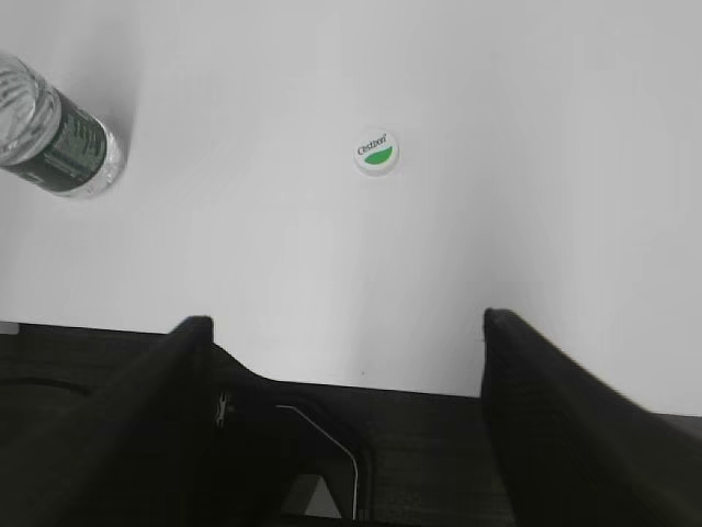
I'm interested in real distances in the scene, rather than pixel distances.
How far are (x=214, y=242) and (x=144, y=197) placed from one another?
0.061 meters

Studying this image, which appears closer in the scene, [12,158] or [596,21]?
[12,158]

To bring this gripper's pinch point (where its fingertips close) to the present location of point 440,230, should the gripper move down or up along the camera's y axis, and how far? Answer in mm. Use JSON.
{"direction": "up", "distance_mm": 34}

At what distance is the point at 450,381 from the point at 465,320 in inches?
1.58

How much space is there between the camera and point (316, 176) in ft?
1.234

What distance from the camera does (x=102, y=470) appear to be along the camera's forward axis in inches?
2.73

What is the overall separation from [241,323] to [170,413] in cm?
26.8

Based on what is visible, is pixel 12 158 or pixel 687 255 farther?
pixel 687 255

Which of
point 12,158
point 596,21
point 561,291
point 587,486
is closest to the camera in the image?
point 587,486

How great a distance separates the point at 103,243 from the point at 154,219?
3.8cm

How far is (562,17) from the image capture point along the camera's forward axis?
1.276 feet

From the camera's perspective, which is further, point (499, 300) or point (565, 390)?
point (499, 300)

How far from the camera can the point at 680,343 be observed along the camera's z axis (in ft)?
1.113

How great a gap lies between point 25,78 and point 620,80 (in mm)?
369

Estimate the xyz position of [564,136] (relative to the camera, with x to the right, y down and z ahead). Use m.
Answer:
(0.144, -0.073, 0.371)

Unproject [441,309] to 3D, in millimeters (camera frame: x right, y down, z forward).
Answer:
(58, 43, 352)

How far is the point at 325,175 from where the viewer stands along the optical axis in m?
0.376

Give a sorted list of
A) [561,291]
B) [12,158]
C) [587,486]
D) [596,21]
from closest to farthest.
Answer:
[587,486]
[12,158]
[561,291]
[596,21]

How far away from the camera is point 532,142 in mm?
372

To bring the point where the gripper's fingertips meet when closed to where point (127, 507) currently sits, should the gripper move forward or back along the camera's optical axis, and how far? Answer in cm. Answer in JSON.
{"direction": "back", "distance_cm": 4.4}

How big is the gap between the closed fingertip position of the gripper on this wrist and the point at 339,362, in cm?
23.3

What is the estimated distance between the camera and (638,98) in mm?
373

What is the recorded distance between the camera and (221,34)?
0.403 meters

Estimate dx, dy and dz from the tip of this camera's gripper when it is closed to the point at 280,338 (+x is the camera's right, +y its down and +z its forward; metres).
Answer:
(-0.047, 0.037, 0.233)

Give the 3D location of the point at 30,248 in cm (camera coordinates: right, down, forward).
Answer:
(-22.4, 0.4, 37.7)

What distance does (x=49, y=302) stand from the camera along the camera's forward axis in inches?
14.47

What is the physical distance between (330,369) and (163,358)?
25.9 centimetres
